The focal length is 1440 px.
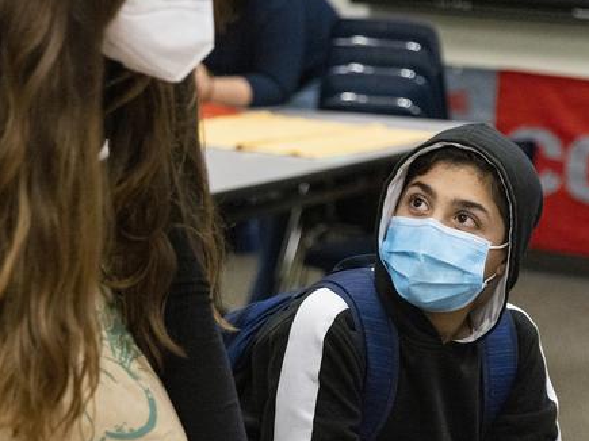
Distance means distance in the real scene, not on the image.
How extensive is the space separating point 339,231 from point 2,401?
3.36 metres

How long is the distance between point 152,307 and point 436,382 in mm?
719

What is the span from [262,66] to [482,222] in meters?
2.24

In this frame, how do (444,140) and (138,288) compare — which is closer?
(138,288)

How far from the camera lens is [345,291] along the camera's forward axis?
204cm

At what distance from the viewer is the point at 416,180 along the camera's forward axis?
2.14 meters

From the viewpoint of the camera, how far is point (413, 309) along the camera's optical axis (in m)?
2.06

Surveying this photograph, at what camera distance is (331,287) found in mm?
2056

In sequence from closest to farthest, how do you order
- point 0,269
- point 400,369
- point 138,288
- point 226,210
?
1. point 0,269
2. point 138,288
3. point 400,369
4. point 226,210

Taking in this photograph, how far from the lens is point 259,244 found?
5.36 metres

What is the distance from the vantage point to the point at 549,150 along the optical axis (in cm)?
597

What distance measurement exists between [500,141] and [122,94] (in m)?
0.91

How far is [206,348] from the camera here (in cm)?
143

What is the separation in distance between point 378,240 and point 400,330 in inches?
6.2

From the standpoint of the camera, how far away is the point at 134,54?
124 cm

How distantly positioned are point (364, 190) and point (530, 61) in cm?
225

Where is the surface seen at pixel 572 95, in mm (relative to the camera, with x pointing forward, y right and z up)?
(5886, 1120, 505)

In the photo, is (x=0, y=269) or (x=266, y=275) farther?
(x=266, y=275)

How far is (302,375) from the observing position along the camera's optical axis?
6.38 ft

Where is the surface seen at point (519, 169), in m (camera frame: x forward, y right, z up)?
(2.10, 0.32, 0.07)

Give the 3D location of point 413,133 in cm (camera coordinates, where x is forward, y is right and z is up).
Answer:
(416, 34, 25)

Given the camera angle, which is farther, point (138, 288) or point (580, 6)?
point (580, 6)

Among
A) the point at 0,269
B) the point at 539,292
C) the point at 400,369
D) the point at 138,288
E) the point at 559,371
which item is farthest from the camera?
the point at 539,292
